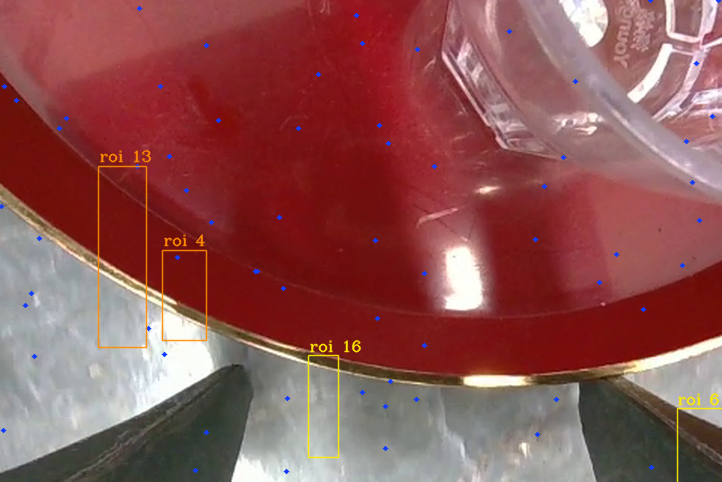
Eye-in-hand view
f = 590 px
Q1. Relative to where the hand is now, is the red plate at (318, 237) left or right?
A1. left

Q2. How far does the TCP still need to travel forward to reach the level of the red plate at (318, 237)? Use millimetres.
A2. 12

